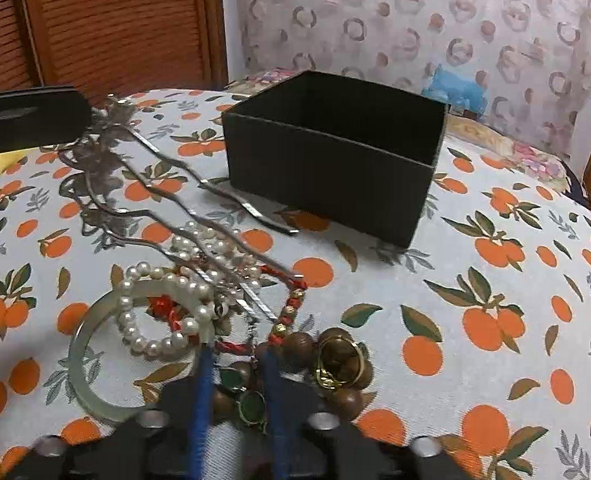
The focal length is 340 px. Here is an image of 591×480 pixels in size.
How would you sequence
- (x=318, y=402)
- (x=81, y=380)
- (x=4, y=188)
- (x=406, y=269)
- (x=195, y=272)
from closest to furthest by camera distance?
(x=318, y=402), (x=81, y=380), (x=195, y=272), (x=406, y=269), (x=4, y=188)

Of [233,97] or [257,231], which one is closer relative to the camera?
[257,231]

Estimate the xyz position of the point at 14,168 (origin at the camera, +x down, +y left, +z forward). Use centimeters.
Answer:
(-9.2, 30.7, 27.3)

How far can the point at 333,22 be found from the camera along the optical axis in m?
1.741

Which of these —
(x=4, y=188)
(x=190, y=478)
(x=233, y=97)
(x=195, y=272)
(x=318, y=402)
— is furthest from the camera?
(x=233, y=97)

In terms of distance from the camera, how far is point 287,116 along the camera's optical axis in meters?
0.266

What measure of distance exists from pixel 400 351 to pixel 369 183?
0.088 metres

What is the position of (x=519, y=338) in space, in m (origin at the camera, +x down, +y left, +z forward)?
(0.049, -0.127, 0.150)

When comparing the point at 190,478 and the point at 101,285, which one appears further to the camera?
the point at 101,285

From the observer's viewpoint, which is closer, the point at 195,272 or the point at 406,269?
the point at 195,272

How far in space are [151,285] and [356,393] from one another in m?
0.106

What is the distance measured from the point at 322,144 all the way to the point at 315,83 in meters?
0.132

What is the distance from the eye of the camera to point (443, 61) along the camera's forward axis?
5.370 ft

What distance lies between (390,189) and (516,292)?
0.103 m

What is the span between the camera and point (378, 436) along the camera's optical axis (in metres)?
0.115

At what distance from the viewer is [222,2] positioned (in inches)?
69.52

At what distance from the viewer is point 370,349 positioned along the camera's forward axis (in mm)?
145

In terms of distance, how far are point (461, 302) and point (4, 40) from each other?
100.0 centimetres

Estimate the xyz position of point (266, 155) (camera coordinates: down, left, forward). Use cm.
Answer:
(-5.1, 1.7, 19.9)

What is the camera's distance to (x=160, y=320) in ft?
0.488

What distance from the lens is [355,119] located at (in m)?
0.278

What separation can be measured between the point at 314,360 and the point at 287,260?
0.066 meters

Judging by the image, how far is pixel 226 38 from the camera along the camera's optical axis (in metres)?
1.992
